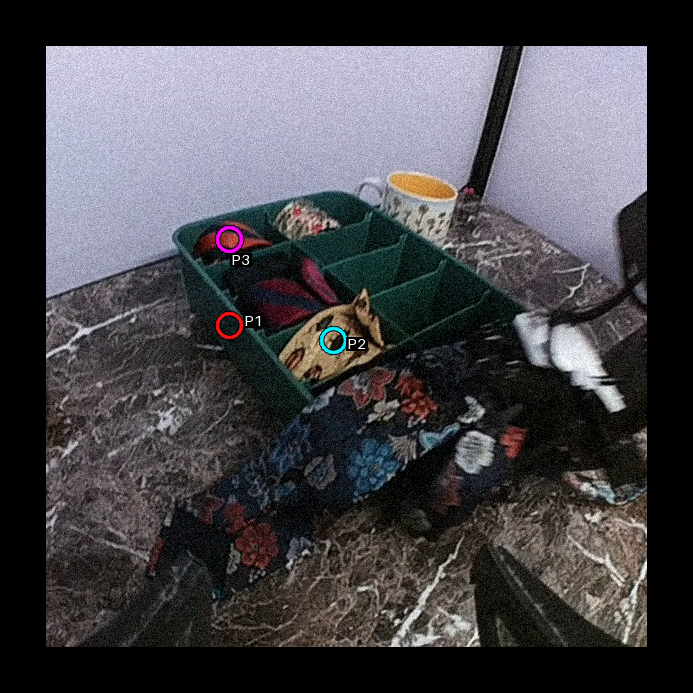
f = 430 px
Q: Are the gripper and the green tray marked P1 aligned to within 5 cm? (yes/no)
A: no
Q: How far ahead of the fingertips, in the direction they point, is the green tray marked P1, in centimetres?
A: roughly 26.6 cm
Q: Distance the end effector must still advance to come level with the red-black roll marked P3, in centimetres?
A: roughly 36.4 cm
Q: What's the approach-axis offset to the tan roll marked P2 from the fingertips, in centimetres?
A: roughly 25.2 cm
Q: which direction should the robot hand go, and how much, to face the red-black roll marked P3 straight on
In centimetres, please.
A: 11.0 cm to the left; 1.8 cm up
